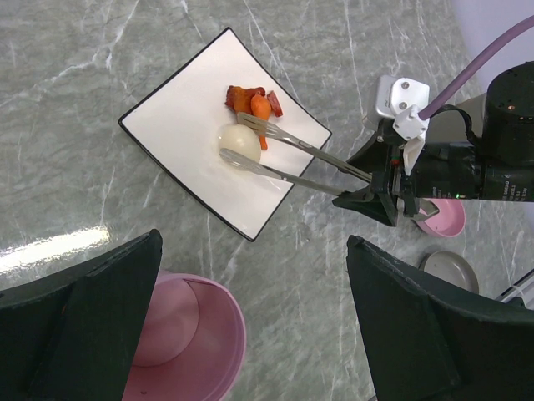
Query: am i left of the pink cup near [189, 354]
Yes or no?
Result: no
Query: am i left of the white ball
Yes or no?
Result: no
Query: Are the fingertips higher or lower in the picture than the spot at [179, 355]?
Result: higher
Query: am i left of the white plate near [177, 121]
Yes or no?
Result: no
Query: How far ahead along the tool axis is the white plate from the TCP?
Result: about 256 mm
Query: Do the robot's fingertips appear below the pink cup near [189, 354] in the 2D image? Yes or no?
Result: no
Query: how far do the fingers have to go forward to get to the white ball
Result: about 242 mm
